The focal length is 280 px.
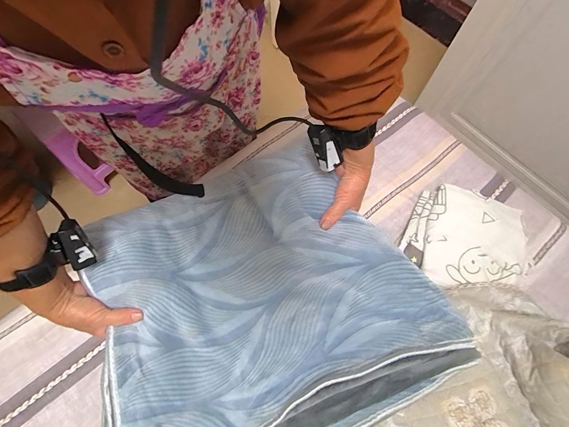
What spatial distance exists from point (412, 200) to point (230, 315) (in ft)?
1.466

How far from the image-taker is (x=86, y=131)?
513 mm

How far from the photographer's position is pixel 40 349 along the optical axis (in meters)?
0.517

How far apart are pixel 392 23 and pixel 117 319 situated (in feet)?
1.742

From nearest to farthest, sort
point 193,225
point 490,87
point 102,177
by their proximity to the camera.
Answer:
point 193,225, point 490,87, point 102,177

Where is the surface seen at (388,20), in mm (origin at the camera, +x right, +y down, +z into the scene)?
(105, -195, 282)

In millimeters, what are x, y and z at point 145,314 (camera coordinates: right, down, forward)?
(-216, 158, 434)

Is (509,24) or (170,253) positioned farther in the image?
(509,24)

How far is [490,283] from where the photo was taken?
1.642 feet

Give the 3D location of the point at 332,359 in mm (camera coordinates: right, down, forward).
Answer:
(67, 202, 386)

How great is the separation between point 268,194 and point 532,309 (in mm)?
496

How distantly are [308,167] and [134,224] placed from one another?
316 mm

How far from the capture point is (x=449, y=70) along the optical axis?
988mm

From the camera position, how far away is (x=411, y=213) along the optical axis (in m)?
0.597

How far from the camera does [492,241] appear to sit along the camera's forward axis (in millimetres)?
523

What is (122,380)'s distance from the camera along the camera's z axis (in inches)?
15.98

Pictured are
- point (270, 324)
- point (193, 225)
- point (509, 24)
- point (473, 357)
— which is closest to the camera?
point (473, 357)

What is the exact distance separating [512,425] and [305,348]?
0.311m

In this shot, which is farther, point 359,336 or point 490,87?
point 490,87

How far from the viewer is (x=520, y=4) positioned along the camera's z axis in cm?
72.7

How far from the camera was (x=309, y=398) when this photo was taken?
0.368 meters

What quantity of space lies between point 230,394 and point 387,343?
24.0 centimetres

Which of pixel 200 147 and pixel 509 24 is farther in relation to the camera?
pixel 509 24
